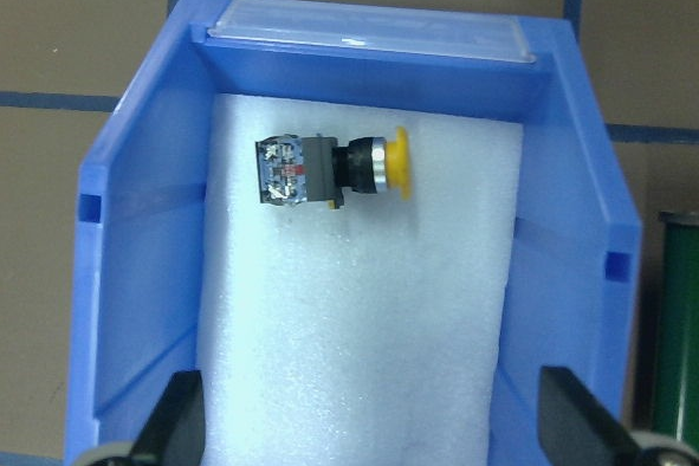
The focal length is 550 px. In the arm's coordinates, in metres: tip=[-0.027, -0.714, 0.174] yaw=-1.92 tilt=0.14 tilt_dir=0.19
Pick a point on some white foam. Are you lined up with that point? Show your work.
White foam: at (350, 318)
Going straight down, the gripper lands at: (367, 290)
Gap right in the image ≈ -0.009 m
Gap up in the image ≈ -0.015 m
Image right, in the arm's axes = (cos(yaw), sin(yaw)) = (cos(-1.92), sin(-1.92)) = (-0.342, -0.940)
Image up, in the arm's axes = (-sin(yaw), cos(yaw)) = (0.940, -0.342)
Move = gap right × image right + gap up × image up = -0.009 × (-0.342, -0.940) + (-0.015) × (0.940, -0.342) = (-0.011, 0.014) m
Goal = tip + move = (-0.027, -0.714) + (-0.011, 0.014) = (-0.038, -0.700) m
Length of the move = √((-0.011)² + 0.014²) = 0.018 m
Lined up (within 0.02 m)? 0.018 < 0.02, so yes
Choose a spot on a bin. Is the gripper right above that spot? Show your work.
Bin: at (498, 68)
Going straight down, the gripper lands at: (367, 290)
Gap right in the image ≈ 0.065 m
Gap up in the image ≈ 0.114 m
Image right, in the arm's axes = (cos(yaw), sin(yaw)) = (cos(-1.92), sin(-1.92)) = (-0.342, -0.940)
Image up, in the arm's axes = (-sin(yaw), cos(yaw)) = (0.940, -0.342)
Move = gap right × image right + gap up × image up = 0.065 × (-0.342, -0.940) + 0.114 × (0.940, -0.342) = (0.085, -0.100) m
Goal = tip + move = (-0.027, -0.714) + (0.085, -0.100) = (0.058, -0.814) m
Length of the move = √(0.085² + (-0.100)²) = 0.131 m
Lined up (within 0.02 m)? 0.131 ≥ 0.02, so no
